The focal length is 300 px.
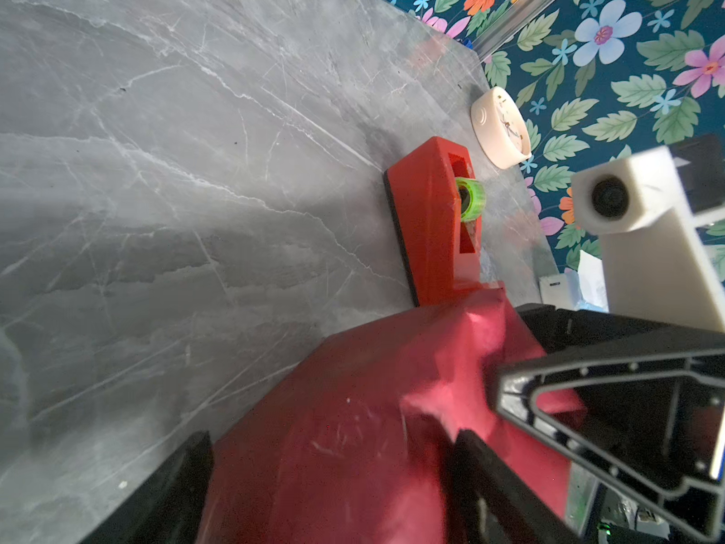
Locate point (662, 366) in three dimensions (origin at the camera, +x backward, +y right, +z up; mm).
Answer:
(-115, 103, -31)

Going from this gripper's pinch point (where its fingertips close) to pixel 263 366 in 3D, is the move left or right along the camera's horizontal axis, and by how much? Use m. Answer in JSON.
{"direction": "left", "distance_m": 0.055}

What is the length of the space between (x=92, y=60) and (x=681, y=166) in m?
0.309

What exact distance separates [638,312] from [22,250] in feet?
1.000

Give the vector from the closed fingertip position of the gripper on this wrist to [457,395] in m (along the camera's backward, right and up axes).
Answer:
(-0.011, 0.041, 0.013)

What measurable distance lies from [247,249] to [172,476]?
15.4cm

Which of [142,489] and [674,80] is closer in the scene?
[142,489]

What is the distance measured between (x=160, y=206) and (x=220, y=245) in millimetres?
40

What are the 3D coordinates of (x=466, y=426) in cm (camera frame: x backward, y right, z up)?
(-10.4, 3.4, -4.8)

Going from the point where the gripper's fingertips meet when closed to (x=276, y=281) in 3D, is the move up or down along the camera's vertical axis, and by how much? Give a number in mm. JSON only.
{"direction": "up", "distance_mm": 45}

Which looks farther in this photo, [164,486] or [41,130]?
[41,130]

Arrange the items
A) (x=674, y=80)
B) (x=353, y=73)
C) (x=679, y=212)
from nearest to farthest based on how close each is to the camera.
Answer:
(x=679, y=212)
(x=353, y=73)
(x=674, y=80)

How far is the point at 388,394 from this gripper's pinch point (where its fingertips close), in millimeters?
23

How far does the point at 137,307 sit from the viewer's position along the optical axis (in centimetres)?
15.4

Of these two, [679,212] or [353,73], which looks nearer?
[679,212]

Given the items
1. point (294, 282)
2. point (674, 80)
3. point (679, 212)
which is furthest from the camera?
point (674, 80)

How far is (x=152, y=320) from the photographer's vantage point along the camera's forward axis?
0.515 ft

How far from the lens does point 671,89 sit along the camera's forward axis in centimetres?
53.7

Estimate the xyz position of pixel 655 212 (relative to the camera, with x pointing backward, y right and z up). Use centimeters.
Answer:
(-14.4, 12.6, 2.4)

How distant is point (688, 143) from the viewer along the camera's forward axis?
147mm

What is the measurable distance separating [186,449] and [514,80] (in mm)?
815

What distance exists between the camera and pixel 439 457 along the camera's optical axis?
0.303 feet

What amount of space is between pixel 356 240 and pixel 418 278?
71 mm

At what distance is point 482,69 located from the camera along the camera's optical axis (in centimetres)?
64.8

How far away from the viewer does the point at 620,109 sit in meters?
0.581

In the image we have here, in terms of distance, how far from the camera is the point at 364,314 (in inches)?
10.27

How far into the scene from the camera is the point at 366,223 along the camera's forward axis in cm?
29.2
